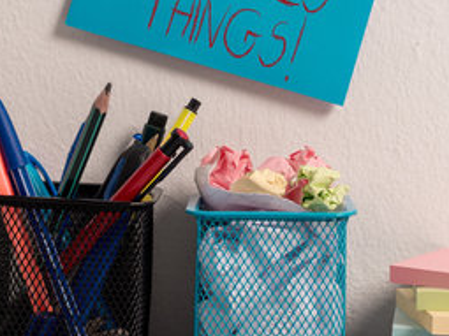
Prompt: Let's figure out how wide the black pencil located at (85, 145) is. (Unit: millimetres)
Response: 7

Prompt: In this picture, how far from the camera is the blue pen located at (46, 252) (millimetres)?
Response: 662

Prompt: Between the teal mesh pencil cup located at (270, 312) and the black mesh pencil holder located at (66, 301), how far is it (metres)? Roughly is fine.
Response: 0.09

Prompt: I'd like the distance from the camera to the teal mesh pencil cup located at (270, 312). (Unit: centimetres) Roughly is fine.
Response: 67

